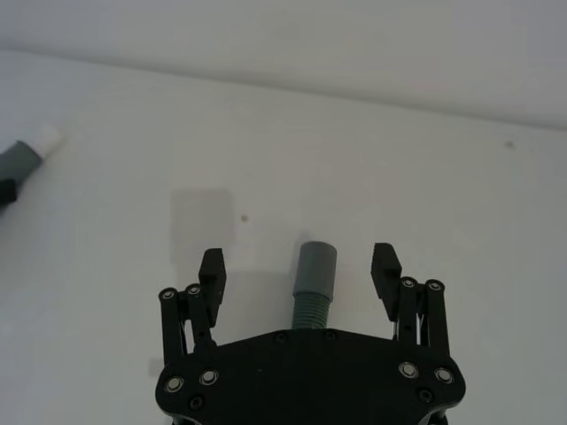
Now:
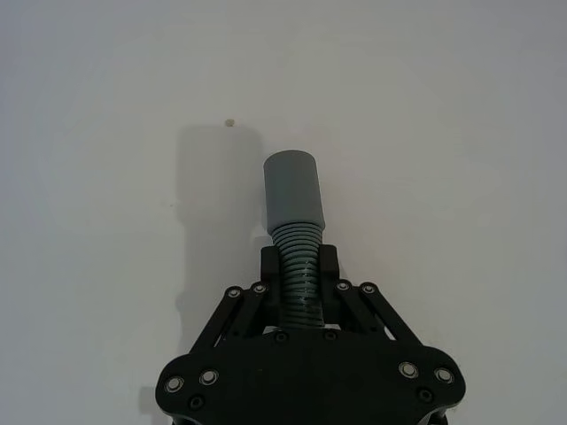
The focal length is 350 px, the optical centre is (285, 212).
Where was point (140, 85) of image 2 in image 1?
[177, 191]
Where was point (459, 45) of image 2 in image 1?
[411, 165]
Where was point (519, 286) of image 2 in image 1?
[456, 348]
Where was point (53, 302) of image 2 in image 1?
[111, 360]
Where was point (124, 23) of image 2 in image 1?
[165, 143]
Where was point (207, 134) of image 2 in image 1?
[227, 230]
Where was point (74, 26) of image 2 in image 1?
[128, 144]
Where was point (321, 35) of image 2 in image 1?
[311, 156]
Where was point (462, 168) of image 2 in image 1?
[414, 258]
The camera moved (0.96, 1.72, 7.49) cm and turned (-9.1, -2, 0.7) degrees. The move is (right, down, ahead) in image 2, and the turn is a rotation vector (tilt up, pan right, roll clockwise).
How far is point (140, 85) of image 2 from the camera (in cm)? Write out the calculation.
Match in image 1: (177, 191)
Lens distortion: small
Without the rotation = (177, 191) rotated by (9.1, 2, -0.7) degrees = (187, 136)
Disparity in y = 136 − 85 = 51 px
Pixels from centre = 136 − 212 = -76 px
Depth = (focal length × move down − pixels from centre × move ahead) / disparity = (350 × 1.72 − (-76) × 7.49) / 51 = (602 − (-569.24)) / 51 = 1171.24 / 51 = 23.0 cm
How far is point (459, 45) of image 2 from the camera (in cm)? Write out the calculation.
Match in image 1: (411, 165)
Lens distortion: small
Without the rotation = (411, 165) rotated by (9.1, 2, -0.7) degrees = (429, 104)
Disparity in y = 104 − 45 = 59 px
Pixels from centre = 104 − 212 = -108 px
Depth = (focal length × move down − pixels from centre × move ahead) / disparity = (350 × 1.72 − (-108) × 7.49) / 59 = (602 − (-808.92)) / 59 = 1410.92 / 59 = 23.9 cm
